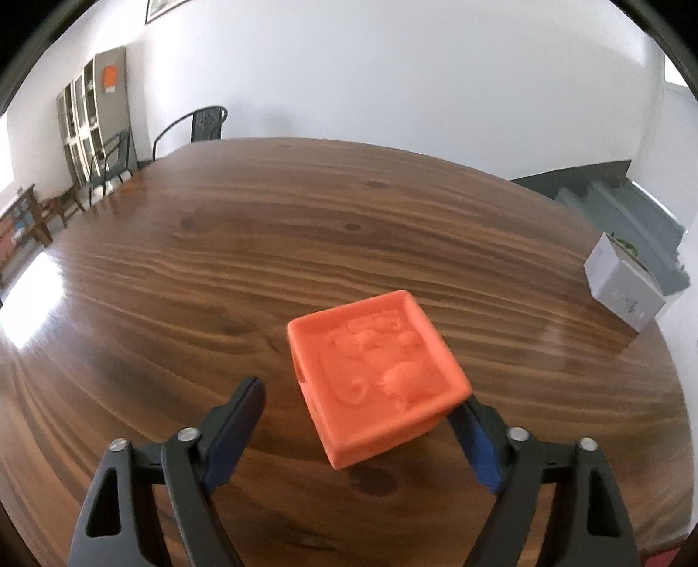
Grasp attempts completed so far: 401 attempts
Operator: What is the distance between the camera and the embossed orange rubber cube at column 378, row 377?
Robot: 3.5 inches
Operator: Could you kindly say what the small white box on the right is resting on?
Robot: On the wooden table
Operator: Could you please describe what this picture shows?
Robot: An orange cube with a raised design sits between the dark fingers of a gripper over a brown wooden table, with a small white box, chairs and a cabinet further back.
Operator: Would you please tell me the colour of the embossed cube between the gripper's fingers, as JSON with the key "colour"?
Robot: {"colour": "orange"}
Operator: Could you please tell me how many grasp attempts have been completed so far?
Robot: 401 attempts
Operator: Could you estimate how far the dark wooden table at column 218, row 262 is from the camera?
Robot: 7.7 inches
